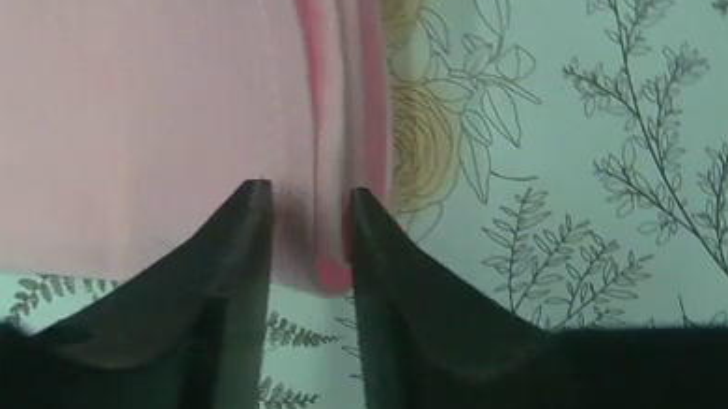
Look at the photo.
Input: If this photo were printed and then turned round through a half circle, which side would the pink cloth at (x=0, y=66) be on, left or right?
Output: right
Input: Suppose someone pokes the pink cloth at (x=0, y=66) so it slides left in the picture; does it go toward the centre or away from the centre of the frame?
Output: away from the centre
